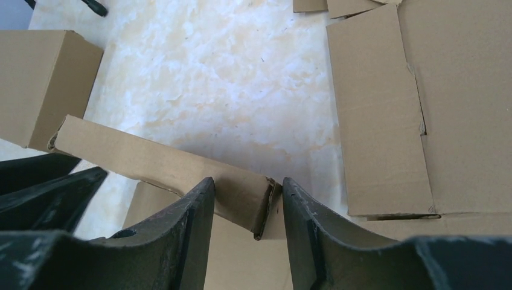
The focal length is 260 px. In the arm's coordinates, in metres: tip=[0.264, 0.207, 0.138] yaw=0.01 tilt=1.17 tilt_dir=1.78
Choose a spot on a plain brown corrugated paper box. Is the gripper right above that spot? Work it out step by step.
Plain brown corrugated paper box: at (452, 34)
Spot straight below the gripper: (249, 182)
Error right in the image: about 0.135 m
Error up in the image: about 0.122 m
Image right, in the arm's axes = (cos(yaw), sin(yaw)) = (cos(0.01), sin(0.01)) = (1.000, 0.010)
Image up, in the arm's axes = (-sin(yaw), cos(yaw)) = (-0.010, 1.000)
Move = error right * image right + error up * image up = 0.135 * (1.000, 0.010) + 0.122 * (-0.010, 1.000) = (0.134, 0.123) m
Target = tip + move = (0.264, 0.207) + (0.134, 0.123) = (0.398, 0.330) m
Length of the move = sqrt(0.134^2 + 0.123^2) = 0.182 m
Lined up (within 0.02 m)? 0.182 >= 0.02, so no
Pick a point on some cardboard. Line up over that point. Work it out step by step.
Cardboard: at (144, 160)
Spot straight below the gripper: (249, 182)
Error right in the image: about -0.075 m
Error up in the image: about 0.018 m
Image right, in the arm's axes = (cos(yaw), sin(yaw)) = (cos(0.01), sin(0.01)) = (1.000, 0.010)
Image up, in the arm's axes = (-sin(yaw), cos(yaw)) = (-0.010, 1.000)
Move = error right * image right + error up * image up = -0.075 * (1.000, 0.010) + 0.018 * (-0.010, 1.000) = (-0.075, 0.017) m
Target = tip + move = (0.264, 0.207) + (-0.075, 0.017) = (0.189, 0.224) m
Length of the move = sqrt((-0.075)^2 + 0.017^2) = 0.077 m
Already lined up (within 0.02 m)? 0.077 >= 0.02, so no
